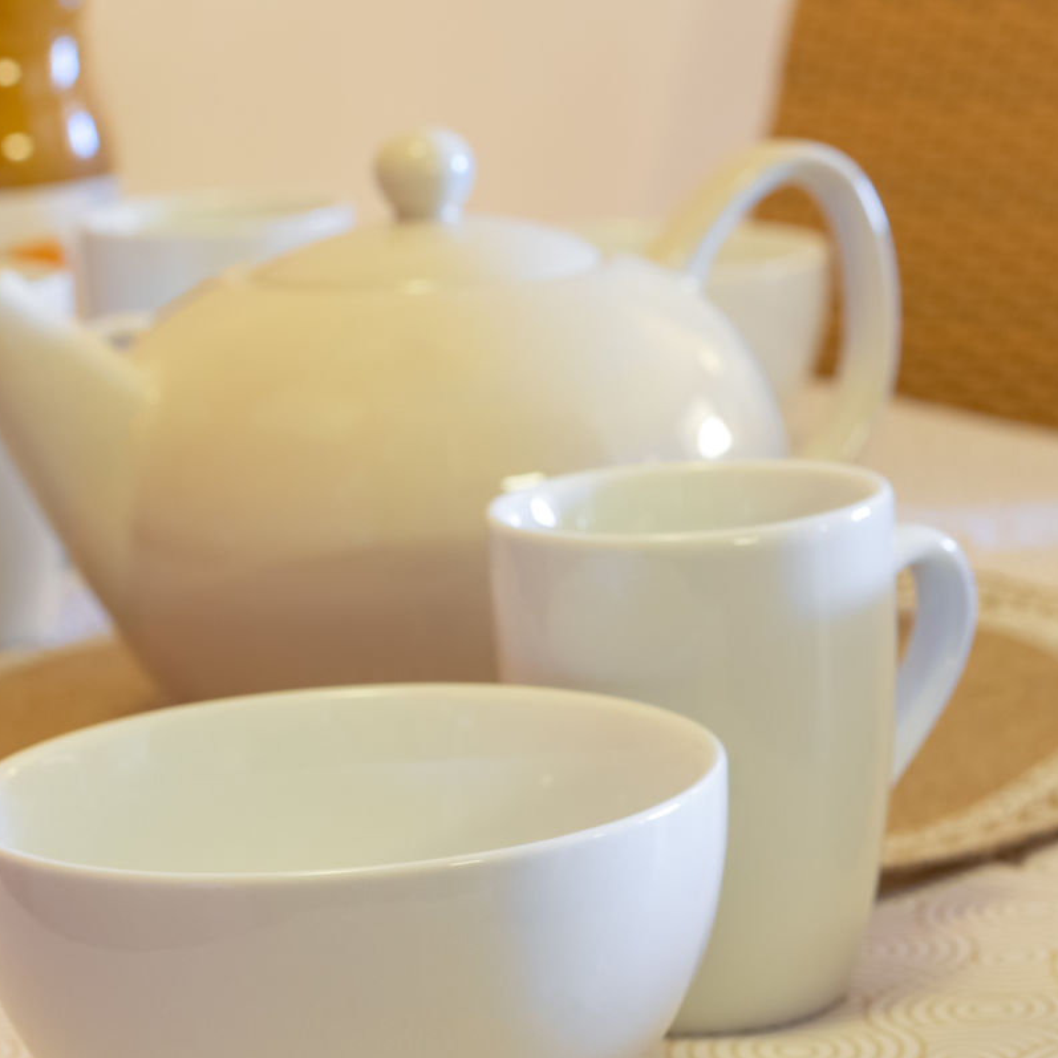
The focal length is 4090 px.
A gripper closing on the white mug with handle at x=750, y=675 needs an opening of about 118 mm.
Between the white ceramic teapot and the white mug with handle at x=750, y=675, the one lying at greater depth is the white ceramic teapot.
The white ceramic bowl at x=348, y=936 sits 738 mm from the camera.
